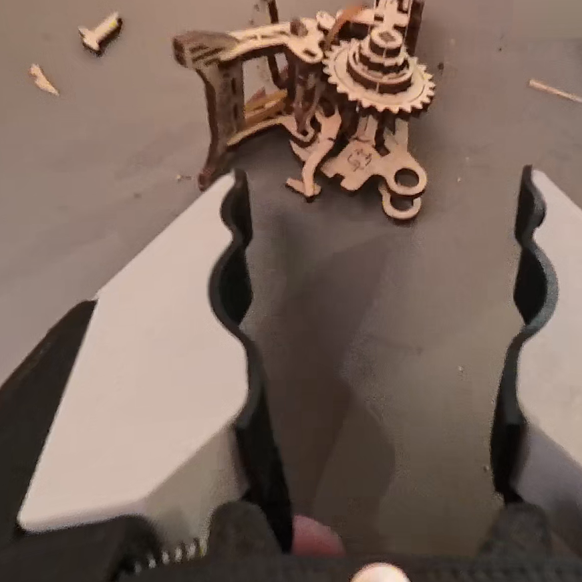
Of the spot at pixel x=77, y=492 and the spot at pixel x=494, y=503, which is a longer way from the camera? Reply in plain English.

The spot at pixel x=494, y=503 is the more distant one.

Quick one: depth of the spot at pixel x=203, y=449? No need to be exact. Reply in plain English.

Maybe 3 inches.

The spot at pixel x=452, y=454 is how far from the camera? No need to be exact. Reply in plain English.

Depth: 6 inches.

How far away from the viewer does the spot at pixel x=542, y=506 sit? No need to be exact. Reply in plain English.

Maybe 3 inches.

